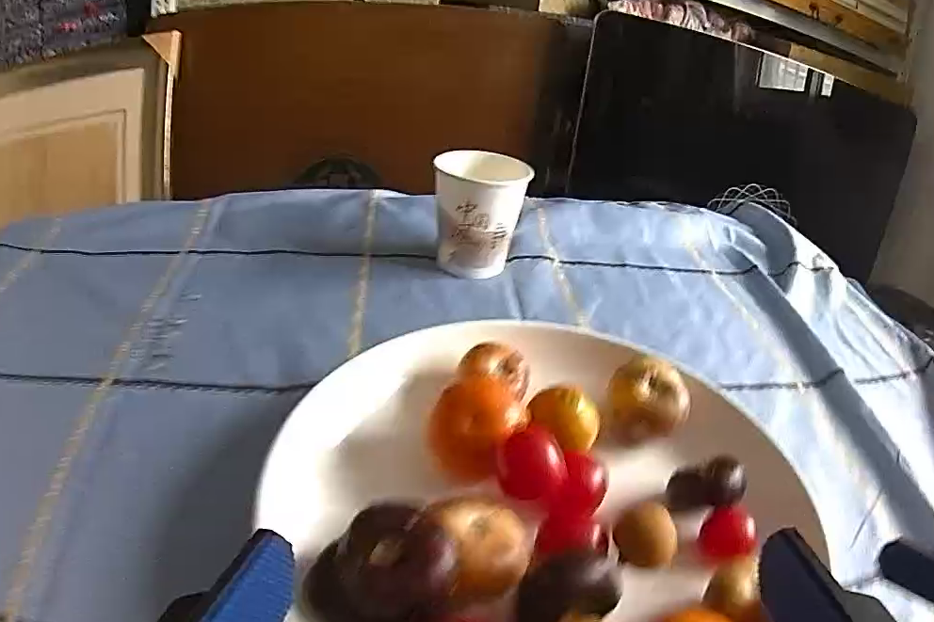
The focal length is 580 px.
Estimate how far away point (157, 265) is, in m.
0.39
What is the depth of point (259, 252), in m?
0.42
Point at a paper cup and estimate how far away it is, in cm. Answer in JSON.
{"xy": [478, 187], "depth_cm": 38.9}
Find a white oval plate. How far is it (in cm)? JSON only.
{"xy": [353, 446], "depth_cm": 26.9}
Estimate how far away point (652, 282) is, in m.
0.49
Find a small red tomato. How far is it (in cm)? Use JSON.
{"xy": [730, 535], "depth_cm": 24.8}
